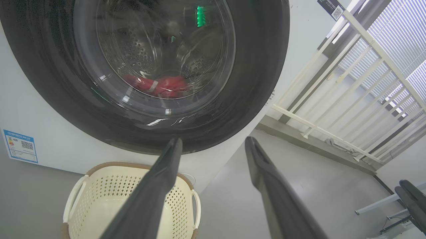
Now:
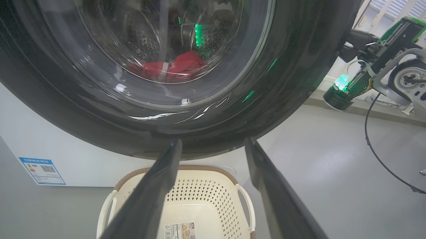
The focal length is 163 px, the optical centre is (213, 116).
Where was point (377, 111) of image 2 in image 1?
[332, 154]
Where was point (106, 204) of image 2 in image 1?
[77, 187]
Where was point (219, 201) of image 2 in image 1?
[175, 203]
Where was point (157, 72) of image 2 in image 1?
[147, 86]
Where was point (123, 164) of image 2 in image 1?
[100, 152]
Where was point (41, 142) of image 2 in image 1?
[31, 120]
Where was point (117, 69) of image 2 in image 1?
[116, 77]
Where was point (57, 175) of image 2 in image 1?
[33, 153]
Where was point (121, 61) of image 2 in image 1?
[120, 71]
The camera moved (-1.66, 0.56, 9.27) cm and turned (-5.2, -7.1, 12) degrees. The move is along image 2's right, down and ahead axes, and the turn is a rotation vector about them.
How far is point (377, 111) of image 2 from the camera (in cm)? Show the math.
Match in image 1: (332, 154)
Lens distortion: too large to triangulate
Depth by eye ~ 140.1 cm
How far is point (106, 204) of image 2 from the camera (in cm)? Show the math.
Match in image 1: (77, 187)
Lens distortion: too large to triangulate
Depth by eye ~ 29.3 cm
